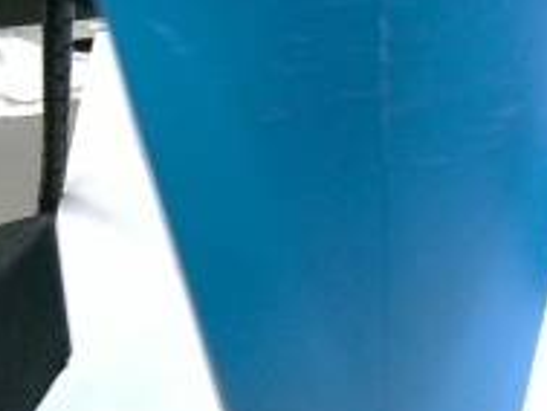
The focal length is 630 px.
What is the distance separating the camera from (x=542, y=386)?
0.707 feet

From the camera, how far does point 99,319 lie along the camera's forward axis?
0.260m

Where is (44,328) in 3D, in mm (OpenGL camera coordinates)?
(-36, -20, -103)

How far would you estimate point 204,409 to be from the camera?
223 millimetres

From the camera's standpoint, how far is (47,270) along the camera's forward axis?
0.341ft

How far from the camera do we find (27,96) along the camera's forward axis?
69.44 inches

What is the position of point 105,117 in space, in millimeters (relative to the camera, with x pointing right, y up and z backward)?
(-100, 53, -385)

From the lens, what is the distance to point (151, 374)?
0.776 feet

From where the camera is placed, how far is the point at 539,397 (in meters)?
0.212

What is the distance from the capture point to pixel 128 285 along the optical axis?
27.3 centimetres

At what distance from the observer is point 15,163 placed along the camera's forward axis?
62.53 inches

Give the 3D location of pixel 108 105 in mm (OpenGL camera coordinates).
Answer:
(-101, 62, -395)
